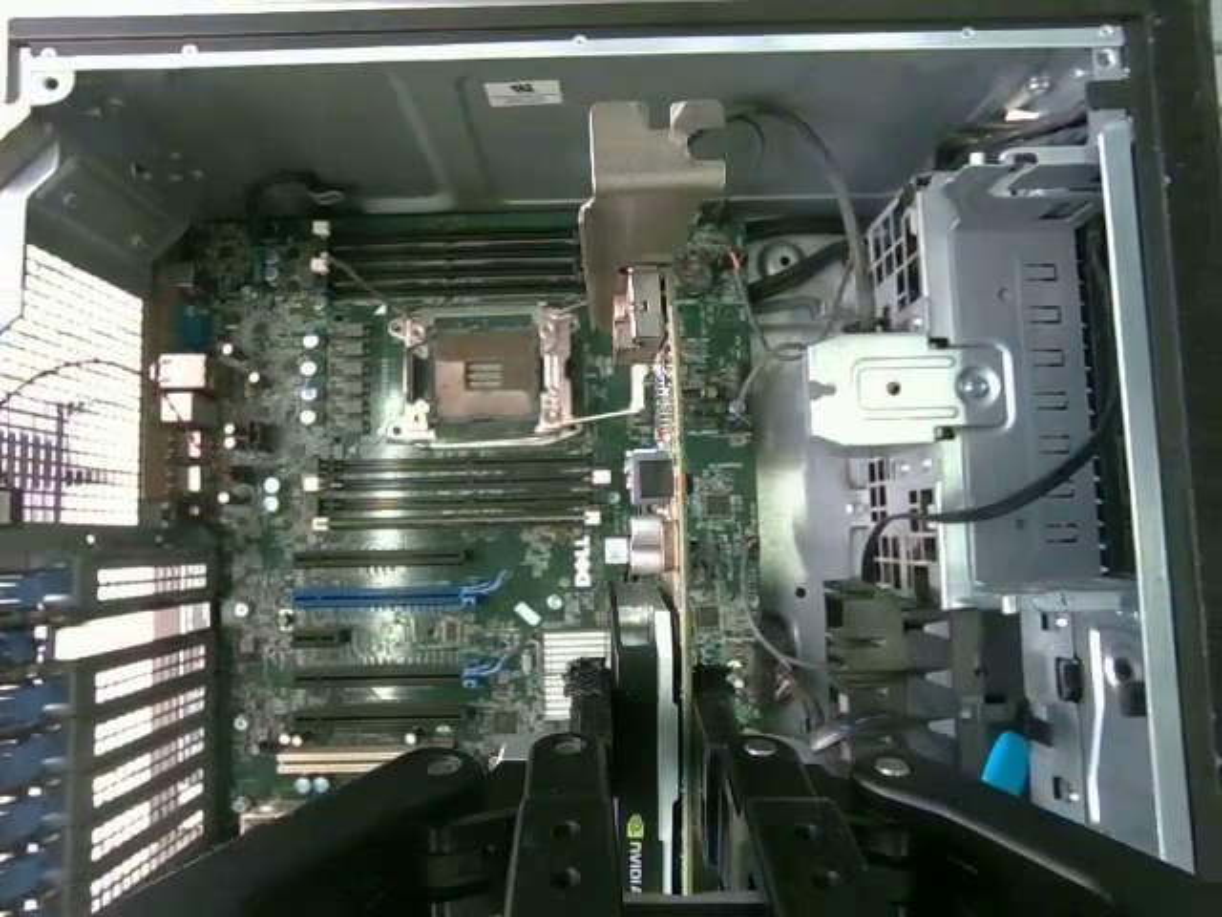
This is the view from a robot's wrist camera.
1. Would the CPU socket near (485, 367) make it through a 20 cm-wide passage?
Yes.
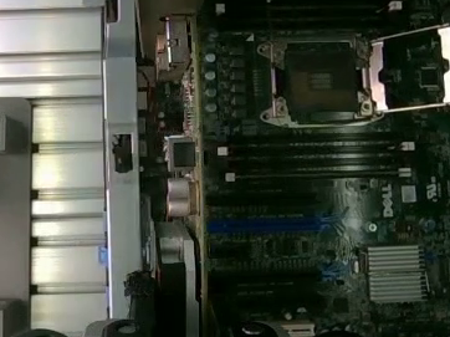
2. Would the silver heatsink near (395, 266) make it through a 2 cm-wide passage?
No.
